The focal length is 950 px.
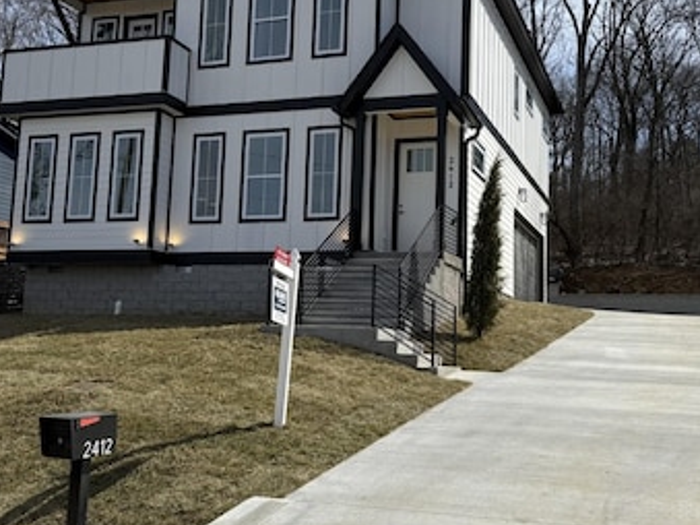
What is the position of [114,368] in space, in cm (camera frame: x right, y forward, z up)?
(-302, 1217, -136)

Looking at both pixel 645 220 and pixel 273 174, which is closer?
pixel 273 174

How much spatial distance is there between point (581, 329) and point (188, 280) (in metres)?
8.02

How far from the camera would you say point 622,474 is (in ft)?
27.8

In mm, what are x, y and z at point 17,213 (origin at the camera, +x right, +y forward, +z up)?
(-7166, 20285, 1050)

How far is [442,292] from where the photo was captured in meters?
17.0

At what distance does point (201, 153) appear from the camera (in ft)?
64.0

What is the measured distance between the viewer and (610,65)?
130 ft

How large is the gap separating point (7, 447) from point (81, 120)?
11.9 m

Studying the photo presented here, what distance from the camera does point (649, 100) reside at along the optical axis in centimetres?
4141

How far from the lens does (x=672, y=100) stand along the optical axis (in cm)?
4063

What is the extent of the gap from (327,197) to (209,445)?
9.84 metres

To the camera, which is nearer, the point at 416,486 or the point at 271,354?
the point at 416,486

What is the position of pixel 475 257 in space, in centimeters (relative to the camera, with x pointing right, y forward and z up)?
(208, 1583, 9)

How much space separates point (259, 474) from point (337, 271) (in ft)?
27.8

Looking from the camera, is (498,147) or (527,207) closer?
(498,147)

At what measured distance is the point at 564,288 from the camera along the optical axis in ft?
109

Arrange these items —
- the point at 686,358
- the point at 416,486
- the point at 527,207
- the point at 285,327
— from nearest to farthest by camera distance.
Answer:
1. the point at 416,486
2. the point at 285,327
3. the point at 686,358
4. the point at 527,207

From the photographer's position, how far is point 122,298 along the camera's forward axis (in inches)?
764

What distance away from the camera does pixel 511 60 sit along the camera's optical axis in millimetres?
23266

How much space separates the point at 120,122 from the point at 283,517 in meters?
13.7

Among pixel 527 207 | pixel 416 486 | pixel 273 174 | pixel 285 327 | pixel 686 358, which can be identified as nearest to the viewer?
pixel 416 486

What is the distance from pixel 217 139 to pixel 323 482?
12115 mm
